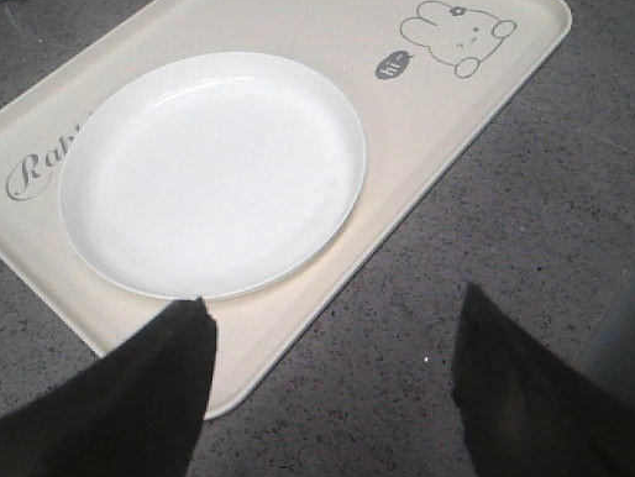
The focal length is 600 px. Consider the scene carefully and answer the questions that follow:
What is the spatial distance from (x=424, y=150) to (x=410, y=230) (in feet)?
0.19

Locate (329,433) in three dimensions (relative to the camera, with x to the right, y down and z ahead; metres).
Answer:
(0.006, 0.093, 0.298)

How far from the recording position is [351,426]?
0.30 metres

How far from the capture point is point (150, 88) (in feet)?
1.34

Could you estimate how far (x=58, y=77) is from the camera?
1.413 feet

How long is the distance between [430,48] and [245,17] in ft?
0.48

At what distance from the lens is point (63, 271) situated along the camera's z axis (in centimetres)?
35.6

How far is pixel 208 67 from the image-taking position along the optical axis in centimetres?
41.4

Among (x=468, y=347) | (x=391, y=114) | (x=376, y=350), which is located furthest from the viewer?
(x=391, y=114)

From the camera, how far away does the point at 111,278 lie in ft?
1.10

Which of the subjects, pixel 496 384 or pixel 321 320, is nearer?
pixel 496 384

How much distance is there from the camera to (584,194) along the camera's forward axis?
351 millimetres

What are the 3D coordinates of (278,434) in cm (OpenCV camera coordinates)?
(-1.9, 9.4, 30.0)

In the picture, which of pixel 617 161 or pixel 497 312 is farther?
pixel 617 161

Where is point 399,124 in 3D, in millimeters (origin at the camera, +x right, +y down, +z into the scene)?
(54, -74, 390)

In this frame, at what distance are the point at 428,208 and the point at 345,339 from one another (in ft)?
0.31

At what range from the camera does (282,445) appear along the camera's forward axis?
0.976 ft

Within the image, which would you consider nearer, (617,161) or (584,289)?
(584,289)

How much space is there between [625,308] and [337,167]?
176 mm

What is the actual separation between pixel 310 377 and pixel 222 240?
0.315 ft

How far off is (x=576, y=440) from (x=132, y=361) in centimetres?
6.2

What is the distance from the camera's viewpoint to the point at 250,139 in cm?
39.3

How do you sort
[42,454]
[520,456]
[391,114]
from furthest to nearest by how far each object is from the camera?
[391,114]
[520,456]
[42,454]
